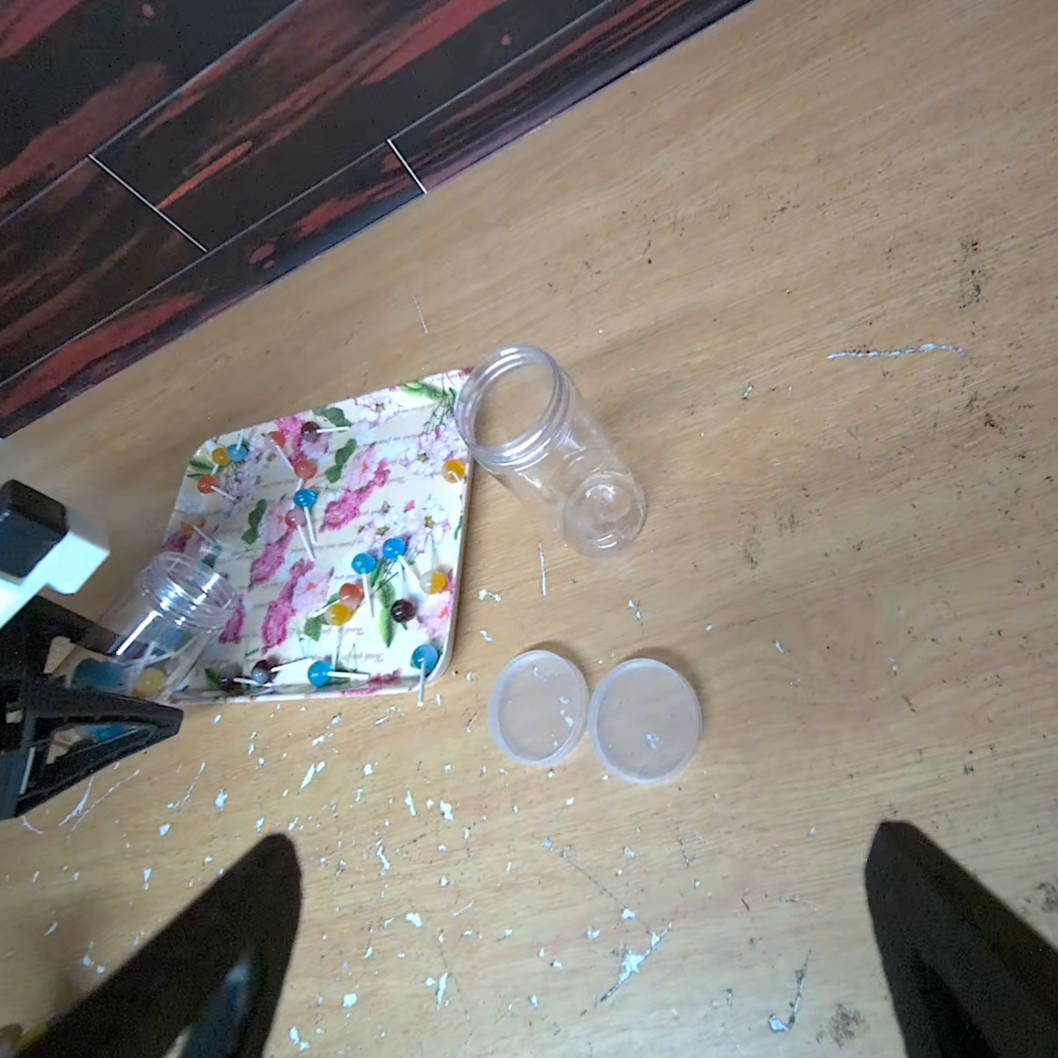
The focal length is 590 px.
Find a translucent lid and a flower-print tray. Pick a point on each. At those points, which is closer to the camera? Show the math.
Translucent lid: at (648, 721), depth ≈ 29.2 cm
Flower-print tray: at (378, 450), depth ≈ 44.5 cm
Depths: 29.2 < 44.5
Closer to the camera: translucent lid
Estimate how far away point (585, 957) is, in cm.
26.7
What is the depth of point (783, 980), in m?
0.24
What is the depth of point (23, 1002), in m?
0.39
